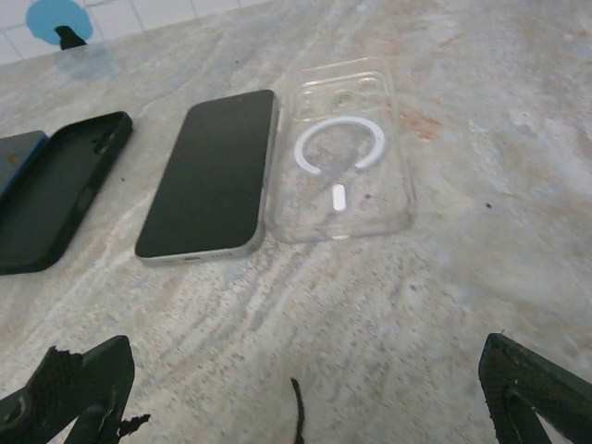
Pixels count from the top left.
<question>Which way should the end effector shift to line up with the black case at (43,207), left or right?</question>
<answer>left</answer>
<question>Left/right offset of the phone at (204,216) with respect to the end effector, in cm? Use signs: + is right.</question>
<answer>-5.5</answer>
<question>how far ahead of the gripper tips is the phone at (204,216) along its axis
(in cm)</question>
<answer>10.7</answer>
<question>Tell me how far into the scene the black case at (43,207) sits, measured from the camera. (in cm)</question>
<answer>24.2</answer>
